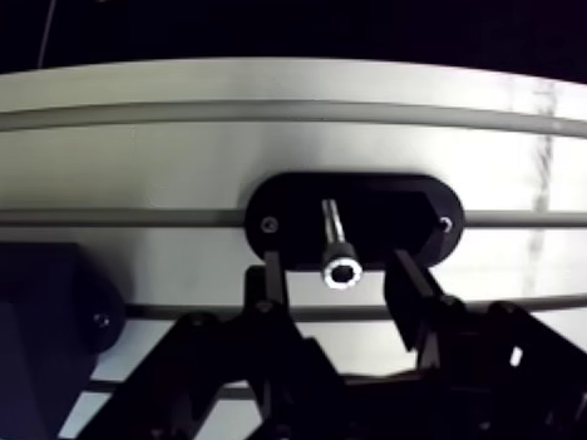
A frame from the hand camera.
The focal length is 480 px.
Query: Give the pixel coordinates of a black oval holder.
Result: [408, 214]
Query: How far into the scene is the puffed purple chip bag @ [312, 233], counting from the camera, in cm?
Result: Not found.
